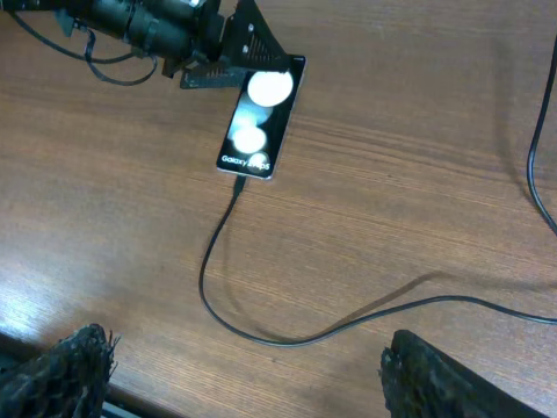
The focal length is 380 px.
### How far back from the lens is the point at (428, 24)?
0.46 meters

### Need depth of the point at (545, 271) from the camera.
0.36 meters

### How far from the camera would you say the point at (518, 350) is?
0.35 meters

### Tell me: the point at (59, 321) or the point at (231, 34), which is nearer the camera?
the point at (231, 34)

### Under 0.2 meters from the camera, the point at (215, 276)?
nope

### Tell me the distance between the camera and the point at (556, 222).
0.37 meters

